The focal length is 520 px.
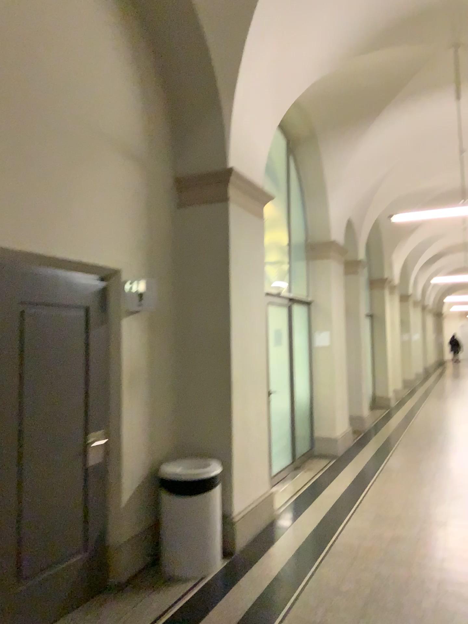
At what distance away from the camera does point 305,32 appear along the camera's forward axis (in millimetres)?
4500

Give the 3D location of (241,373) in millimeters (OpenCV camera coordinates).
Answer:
(71, 573, 4383)

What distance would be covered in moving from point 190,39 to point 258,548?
13.3ft

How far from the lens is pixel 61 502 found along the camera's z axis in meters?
3.19

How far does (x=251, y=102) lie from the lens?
4574 millimetres

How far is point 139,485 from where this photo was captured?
375 cm

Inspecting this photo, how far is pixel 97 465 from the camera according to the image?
3496 millimetres

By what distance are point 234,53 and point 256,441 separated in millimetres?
3292

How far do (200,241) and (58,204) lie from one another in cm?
138

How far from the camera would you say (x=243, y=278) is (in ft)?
14.8

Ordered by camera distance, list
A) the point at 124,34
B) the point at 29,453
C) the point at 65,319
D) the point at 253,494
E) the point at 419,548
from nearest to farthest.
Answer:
the point at 29,453 < the point at 65,319 < the point at 124,34 < the point at 419,548 < the point at 253,494

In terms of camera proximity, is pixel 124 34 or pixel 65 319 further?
pixel 124 34

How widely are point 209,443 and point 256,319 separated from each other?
1.19 meters

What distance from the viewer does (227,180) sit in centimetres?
434

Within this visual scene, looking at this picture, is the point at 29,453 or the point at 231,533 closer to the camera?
the point at 29,453

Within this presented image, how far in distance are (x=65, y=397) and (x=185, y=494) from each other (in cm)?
110

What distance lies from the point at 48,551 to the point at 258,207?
327 cm

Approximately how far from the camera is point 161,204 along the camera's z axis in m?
4.33

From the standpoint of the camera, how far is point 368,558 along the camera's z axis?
3.96 m

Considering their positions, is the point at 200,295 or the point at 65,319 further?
the point at 200,295

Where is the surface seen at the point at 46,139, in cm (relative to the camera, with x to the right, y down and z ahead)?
(-111, -99, 307)

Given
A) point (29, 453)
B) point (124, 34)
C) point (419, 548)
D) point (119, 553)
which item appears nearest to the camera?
point (29, 453)

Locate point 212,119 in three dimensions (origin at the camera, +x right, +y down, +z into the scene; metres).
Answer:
(-0.17, -1.51, 4.21)
